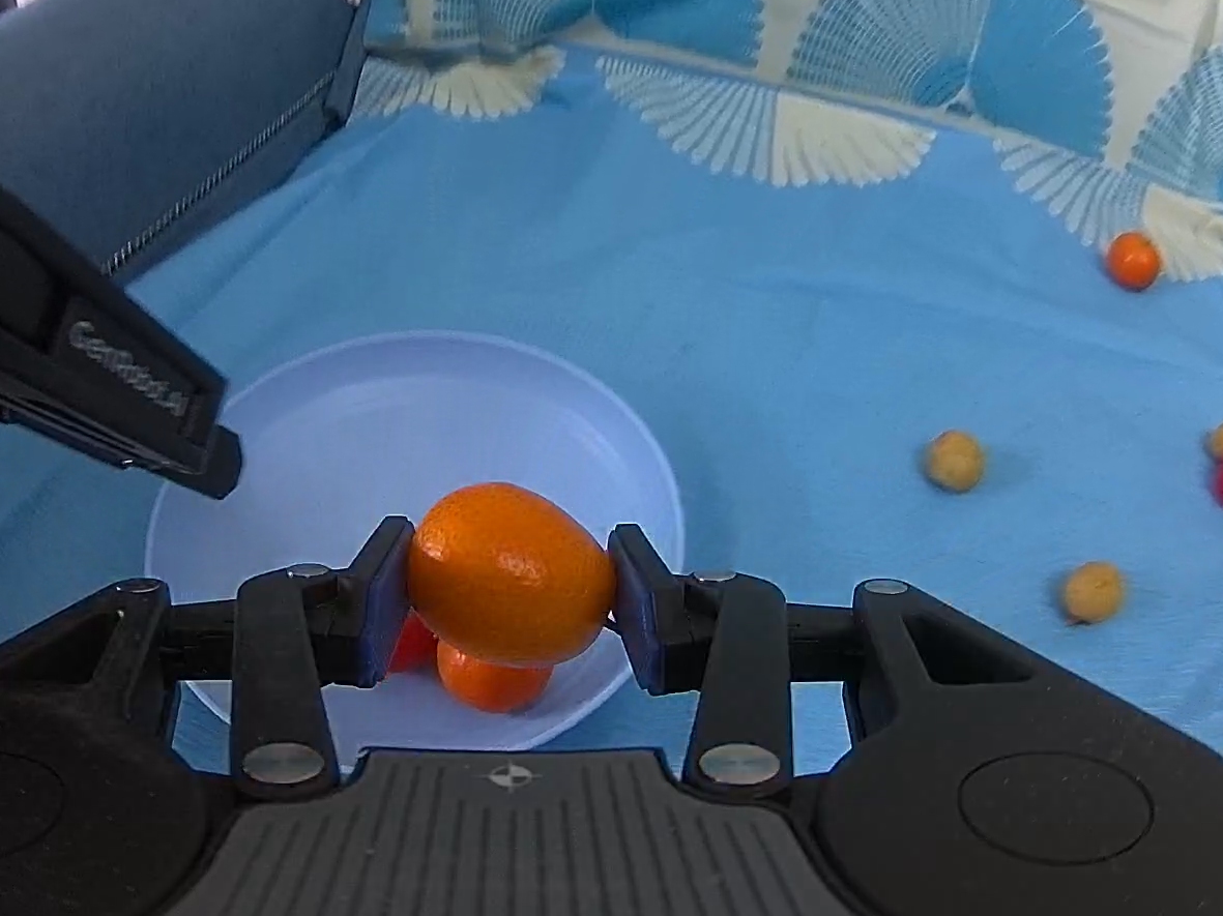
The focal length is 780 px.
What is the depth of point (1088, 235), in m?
0.411
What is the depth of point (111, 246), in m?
0.381
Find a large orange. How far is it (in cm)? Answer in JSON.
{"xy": [507, 577], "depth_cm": 11.7}
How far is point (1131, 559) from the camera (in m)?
0.250
